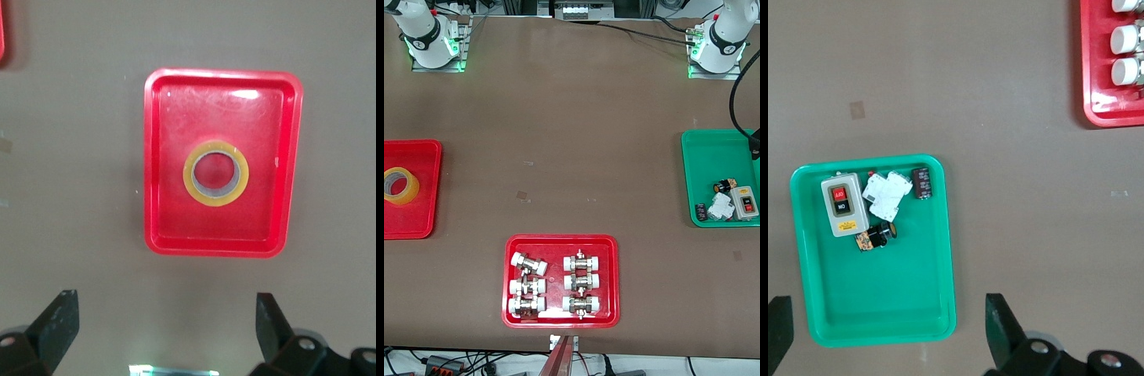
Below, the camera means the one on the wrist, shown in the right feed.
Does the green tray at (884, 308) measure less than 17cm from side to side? No.
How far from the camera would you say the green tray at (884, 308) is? ~60.1cm.
